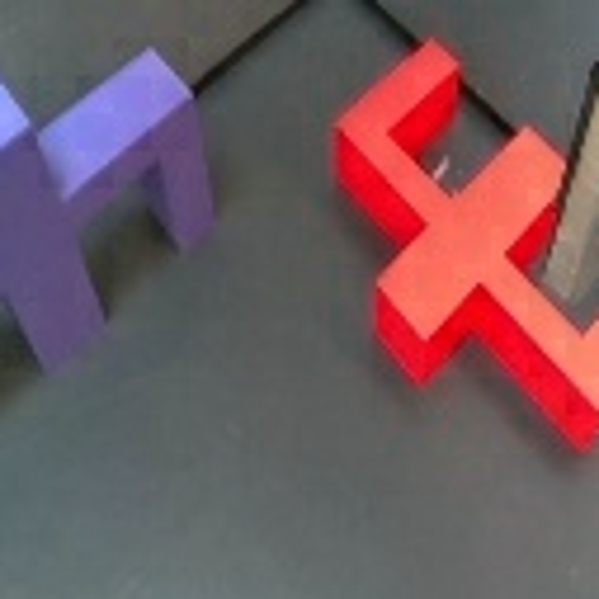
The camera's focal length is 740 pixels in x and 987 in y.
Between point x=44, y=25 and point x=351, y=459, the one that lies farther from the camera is point x=44, y=25.
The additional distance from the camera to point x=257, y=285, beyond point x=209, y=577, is 6 cm.
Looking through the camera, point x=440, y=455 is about 31 cm away.
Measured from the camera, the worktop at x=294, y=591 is 29 cm away.
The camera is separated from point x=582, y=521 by 29 cm.
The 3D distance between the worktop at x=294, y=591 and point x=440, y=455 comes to 7 cm.
